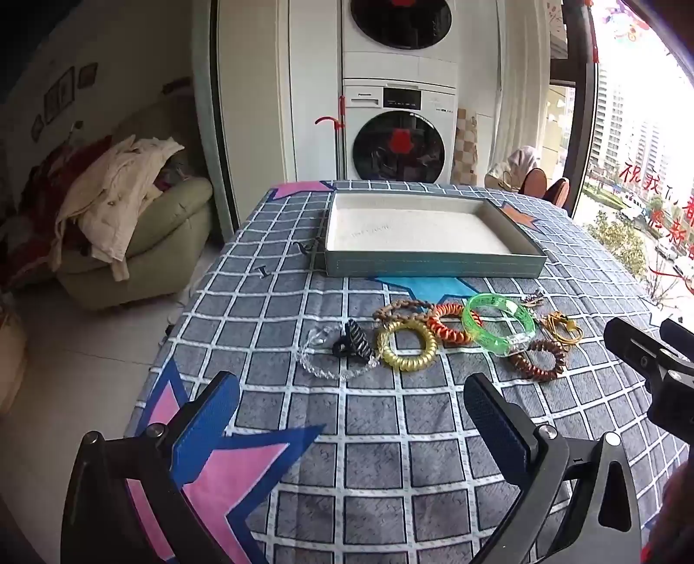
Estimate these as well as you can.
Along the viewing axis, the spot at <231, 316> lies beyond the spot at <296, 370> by 5 cm.
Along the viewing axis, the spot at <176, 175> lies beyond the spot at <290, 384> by 73 cm.
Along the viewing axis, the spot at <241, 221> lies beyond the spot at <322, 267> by 86 cm.
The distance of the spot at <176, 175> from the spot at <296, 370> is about 120 cm.
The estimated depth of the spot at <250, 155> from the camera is 98 cm.
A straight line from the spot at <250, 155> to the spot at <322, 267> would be 96 cm long.
